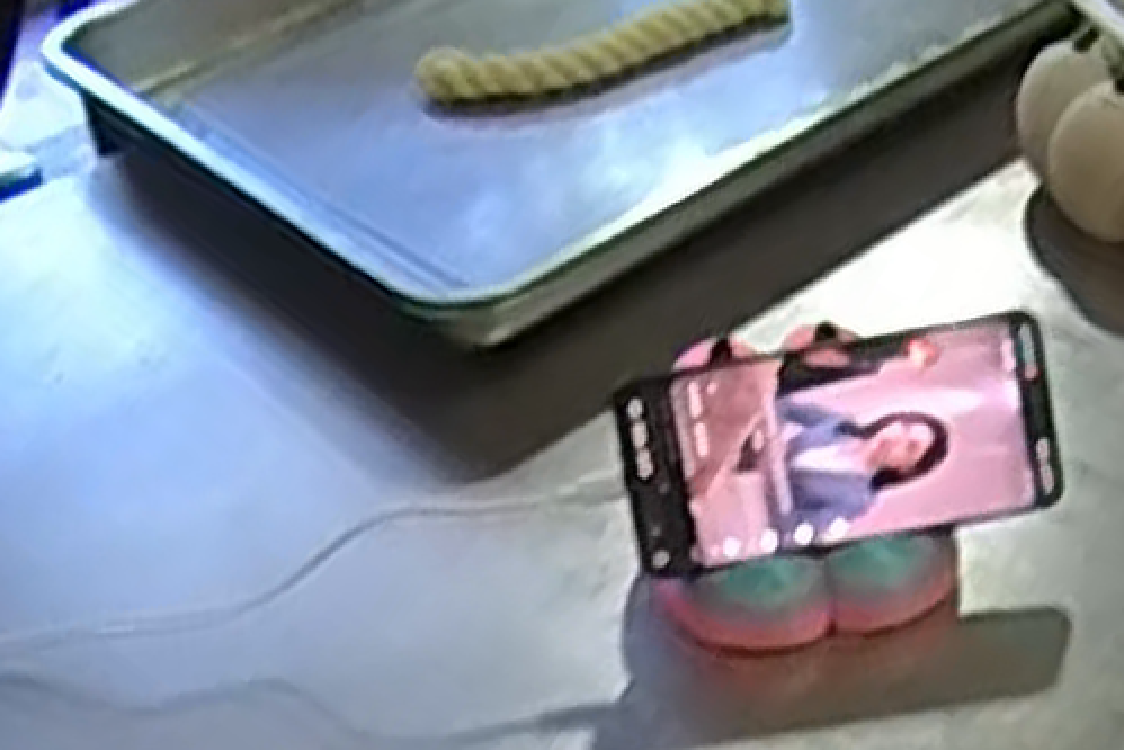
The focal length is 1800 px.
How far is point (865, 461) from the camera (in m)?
0.668
